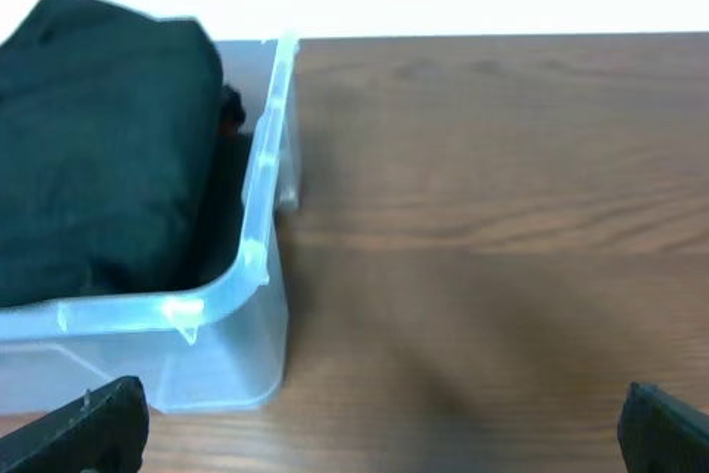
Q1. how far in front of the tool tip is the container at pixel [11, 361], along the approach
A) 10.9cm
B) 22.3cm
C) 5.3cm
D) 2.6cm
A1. A)

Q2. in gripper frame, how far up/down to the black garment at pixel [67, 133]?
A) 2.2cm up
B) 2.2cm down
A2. A)

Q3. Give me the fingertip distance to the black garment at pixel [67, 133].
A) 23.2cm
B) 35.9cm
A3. A)

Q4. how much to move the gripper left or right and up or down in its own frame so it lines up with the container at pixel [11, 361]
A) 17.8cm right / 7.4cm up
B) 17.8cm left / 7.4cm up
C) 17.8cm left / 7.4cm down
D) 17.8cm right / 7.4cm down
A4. C)

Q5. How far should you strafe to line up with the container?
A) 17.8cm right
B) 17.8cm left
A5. B)

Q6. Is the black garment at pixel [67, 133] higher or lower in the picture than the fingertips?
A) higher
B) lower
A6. A)

